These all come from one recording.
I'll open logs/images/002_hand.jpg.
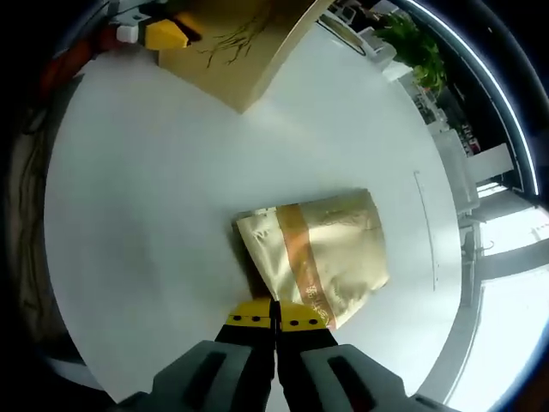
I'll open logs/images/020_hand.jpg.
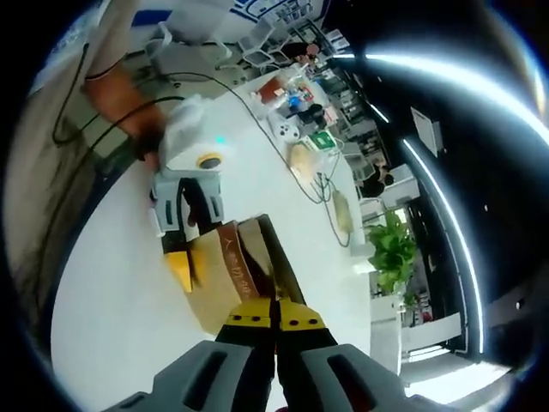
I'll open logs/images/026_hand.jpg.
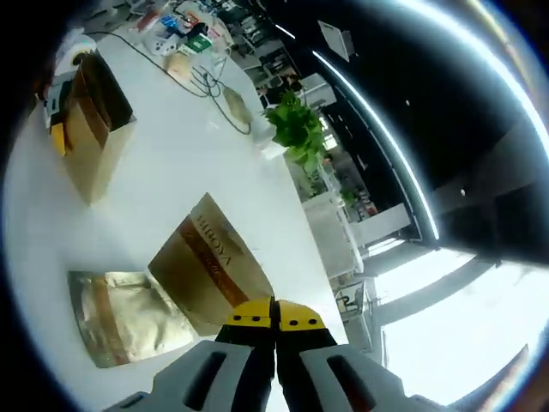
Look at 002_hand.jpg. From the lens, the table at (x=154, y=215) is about 0.100m away.
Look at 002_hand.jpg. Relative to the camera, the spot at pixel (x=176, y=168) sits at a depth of 0.113m.
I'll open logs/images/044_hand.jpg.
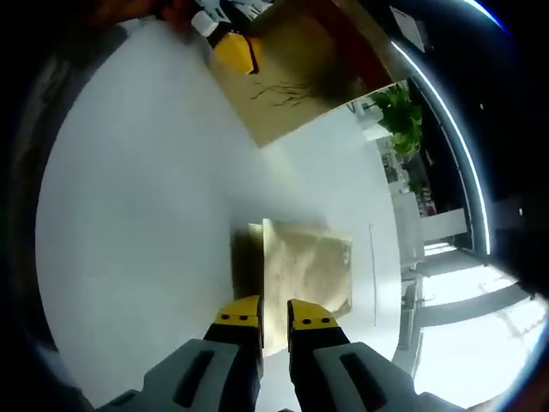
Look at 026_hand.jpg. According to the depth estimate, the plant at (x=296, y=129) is 0.678m from the camera.
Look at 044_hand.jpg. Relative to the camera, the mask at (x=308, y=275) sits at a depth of 0.165m.
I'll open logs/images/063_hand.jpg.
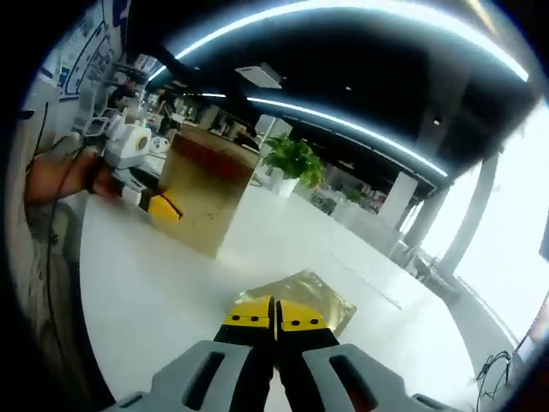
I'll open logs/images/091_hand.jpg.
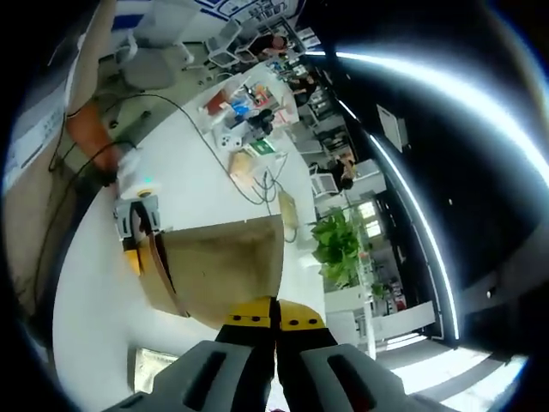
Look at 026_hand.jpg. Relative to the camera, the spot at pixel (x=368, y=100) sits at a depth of 3.199m.
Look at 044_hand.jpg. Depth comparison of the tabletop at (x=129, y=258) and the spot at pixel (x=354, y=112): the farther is the spot at pixel (x=354, y=112).
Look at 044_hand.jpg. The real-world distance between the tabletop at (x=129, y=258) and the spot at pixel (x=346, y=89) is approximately 0.196m.
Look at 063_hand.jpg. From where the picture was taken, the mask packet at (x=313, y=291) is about 0.261m away.
